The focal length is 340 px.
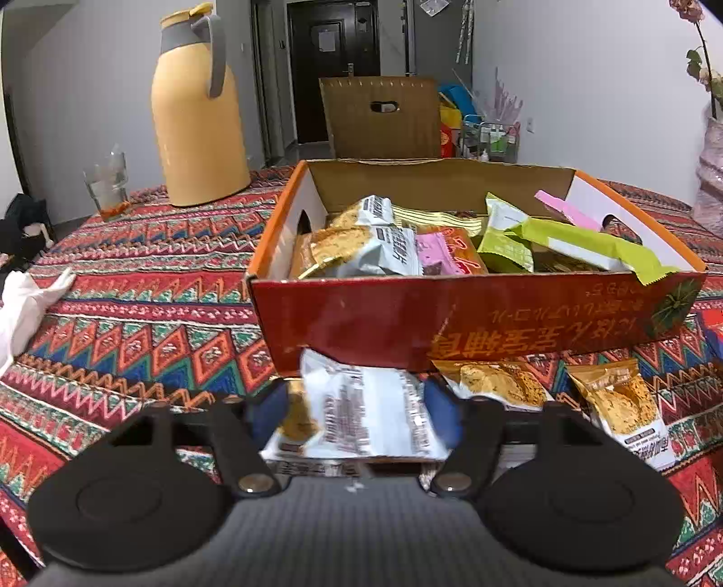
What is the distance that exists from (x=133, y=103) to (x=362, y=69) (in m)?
2.940

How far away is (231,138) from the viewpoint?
431 mm

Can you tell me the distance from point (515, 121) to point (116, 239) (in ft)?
6.757

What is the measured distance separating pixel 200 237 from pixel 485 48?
2.631m

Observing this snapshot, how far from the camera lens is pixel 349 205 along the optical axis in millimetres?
356

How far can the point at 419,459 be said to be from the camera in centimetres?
11.7

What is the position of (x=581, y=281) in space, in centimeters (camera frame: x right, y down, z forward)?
(11.6, -1.1, 14.7)

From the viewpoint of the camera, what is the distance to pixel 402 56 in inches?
139.82

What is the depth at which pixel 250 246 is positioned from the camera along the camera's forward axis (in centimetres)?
32.9

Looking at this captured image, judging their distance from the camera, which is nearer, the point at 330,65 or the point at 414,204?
the point at 414,204

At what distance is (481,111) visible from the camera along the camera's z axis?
86.35 inches

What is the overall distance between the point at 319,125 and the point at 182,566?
15.890 ft

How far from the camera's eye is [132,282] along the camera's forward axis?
0.943 ft

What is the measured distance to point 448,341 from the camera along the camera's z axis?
0.173 metres

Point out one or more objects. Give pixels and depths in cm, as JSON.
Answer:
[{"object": "lime green wrapper", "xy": [587, 244], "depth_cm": 19.1}, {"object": "red patterned woven cloth", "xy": [135, 294], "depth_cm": 27.3}, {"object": "white crinkled foil snack packet", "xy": [361, 406], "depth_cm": 13.8}]

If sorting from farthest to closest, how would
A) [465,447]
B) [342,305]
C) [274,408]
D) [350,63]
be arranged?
[350,63]
[342,305]
[274,408]
[465,447]

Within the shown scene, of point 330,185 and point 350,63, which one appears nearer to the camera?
point 330,185

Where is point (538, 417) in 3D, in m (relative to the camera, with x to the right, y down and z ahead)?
(0.053, 0.034, 0.085)
